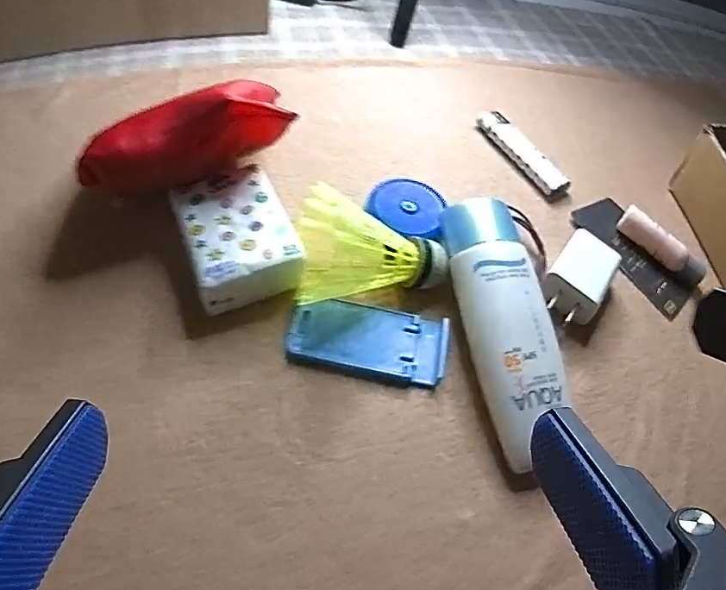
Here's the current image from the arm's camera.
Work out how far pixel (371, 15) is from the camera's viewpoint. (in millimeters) 459 mm
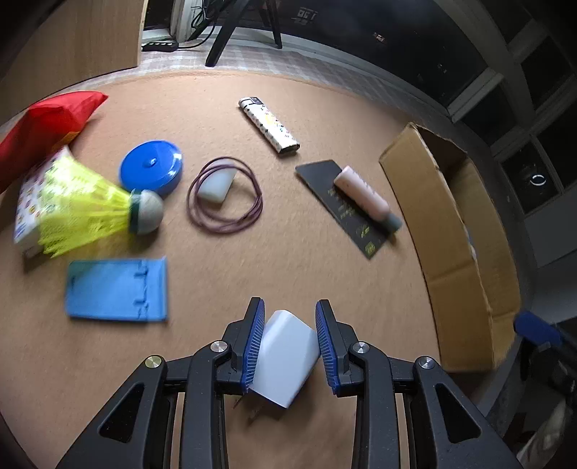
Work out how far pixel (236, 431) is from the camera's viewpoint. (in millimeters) 98 mm
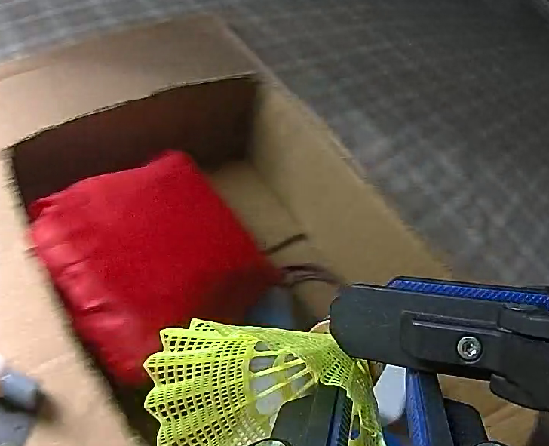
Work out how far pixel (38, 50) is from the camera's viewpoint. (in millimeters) 339 mm
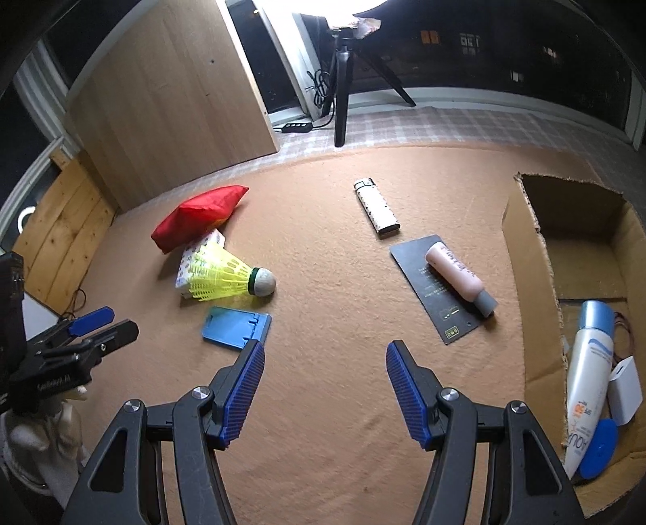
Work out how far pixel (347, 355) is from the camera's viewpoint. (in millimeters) 187 mm
